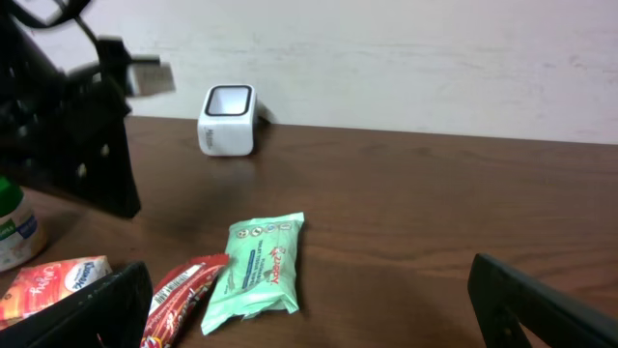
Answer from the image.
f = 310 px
The straight-line distance between the gripper tips and the green-lidded jar at (22, 236) is 364 mm.
The side offset from the fingertips to the orange packet at (48, 281) works out to 225 mm left.
The orange packet at (48, 281) is at a depth of 270 mm.
